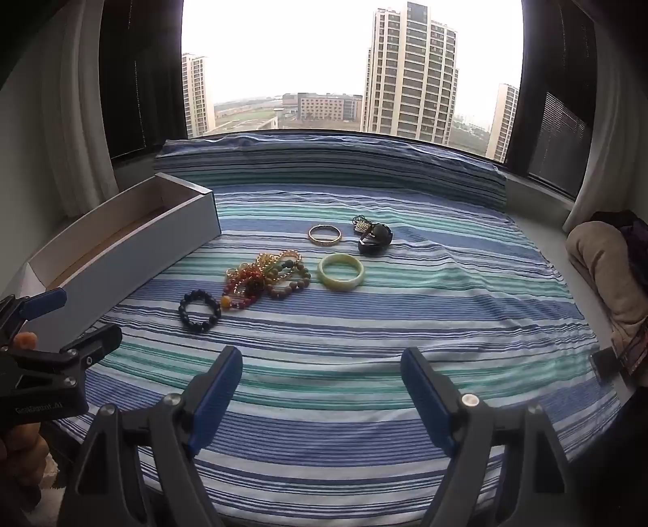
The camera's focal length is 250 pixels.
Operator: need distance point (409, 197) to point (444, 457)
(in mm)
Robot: Around 639 millimeters
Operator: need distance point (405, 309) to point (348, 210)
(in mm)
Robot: Around 306 millimeters
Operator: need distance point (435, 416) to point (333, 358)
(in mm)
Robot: Around 228 millimeters
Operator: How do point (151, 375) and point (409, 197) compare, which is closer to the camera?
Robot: Point (151, 375)
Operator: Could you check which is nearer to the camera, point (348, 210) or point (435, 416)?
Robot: Point (435, 416)
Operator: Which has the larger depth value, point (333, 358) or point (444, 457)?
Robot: Point (333, 358)
